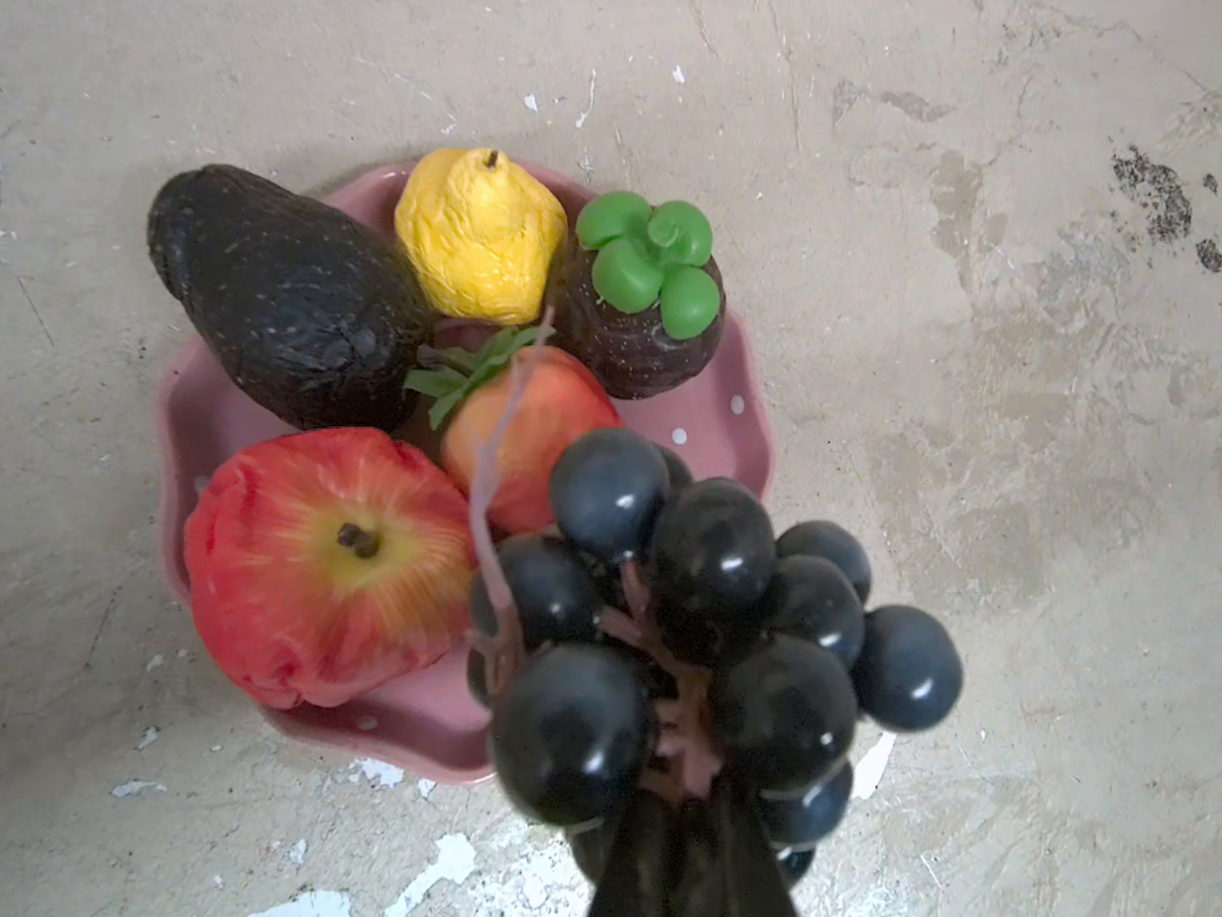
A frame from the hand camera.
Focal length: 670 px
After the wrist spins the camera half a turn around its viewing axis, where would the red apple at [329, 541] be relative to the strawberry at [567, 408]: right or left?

Right

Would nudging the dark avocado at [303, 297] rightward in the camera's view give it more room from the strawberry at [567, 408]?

No

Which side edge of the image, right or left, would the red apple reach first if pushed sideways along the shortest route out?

Left

